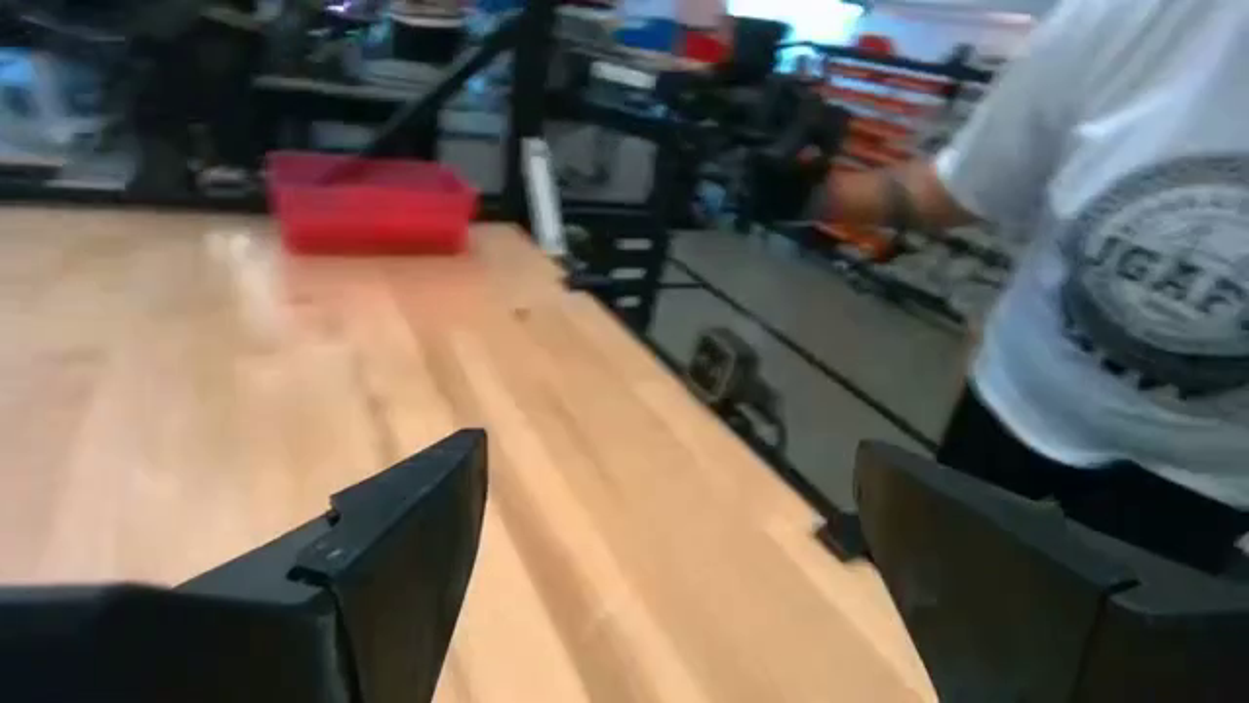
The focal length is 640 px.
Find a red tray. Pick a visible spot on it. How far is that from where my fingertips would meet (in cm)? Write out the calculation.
Where the fingertips would meet: pixel (688, 468), depth ≈ 11.0 cm
Red tray: pixel (397, 207), depth ≈ 61.6 cm
Forward = object depth − fingertip depth = 61.6 − 11.0 = 50.6 cm
Right of the fingertips ≈ -23.7 cm
Down from the fingertips ≈ -16.5 cm
Total distance = √(forward² + right² + down²) = √(50.6² + (-23.7)² + (-16.5)²) = 58.3 cm
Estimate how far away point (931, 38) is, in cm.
364.3
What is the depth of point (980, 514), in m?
0.079
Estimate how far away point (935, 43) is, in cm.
363.2
